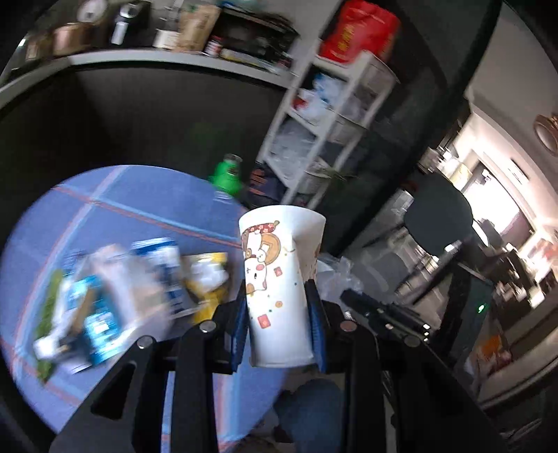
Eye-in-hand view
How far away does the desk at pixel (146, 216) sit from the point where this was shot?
Around 33.5 centimetres
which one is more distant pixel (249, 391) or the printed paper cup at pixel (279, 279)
Pixel (249, 391)
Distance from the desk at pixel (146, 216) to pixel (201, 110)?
Around 85.0 centimetres
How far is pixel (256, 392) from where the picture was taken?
Around 21.9 centimetres
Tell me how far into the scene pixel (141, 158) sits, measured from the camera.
Around 93.3 centimetres
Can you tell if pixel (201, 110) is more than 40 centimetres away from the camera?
Yes
